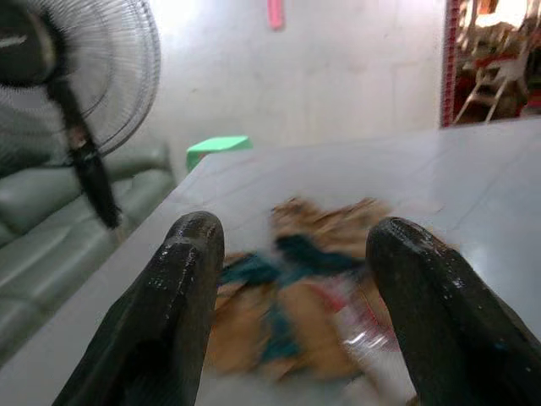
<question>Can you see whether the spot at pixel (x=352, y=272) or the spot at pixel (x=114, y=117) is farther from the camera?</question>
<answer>spot at pixel (x=114, y=117)</answer>
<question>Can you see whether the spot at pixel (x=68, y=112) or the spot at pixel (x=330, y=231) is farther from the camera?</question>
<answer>spot at pixel (x=68, y=112)</answer>
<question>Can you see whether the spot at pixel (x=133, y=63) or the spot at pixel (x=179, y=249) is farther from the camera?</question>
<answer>spot at pixel (x=133, y=63)</answer>
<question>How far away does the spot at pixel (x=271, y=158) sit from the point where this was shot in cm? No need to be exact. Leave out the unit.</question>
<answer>76</answer>
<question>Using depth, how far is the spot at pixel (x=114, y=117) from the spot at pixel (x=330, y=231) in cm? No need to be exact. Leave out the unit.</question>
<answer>54</answer>
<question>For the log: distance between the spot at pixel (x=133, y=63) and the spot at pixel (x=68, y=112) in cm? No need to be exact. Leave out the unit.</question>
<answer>18</answer>
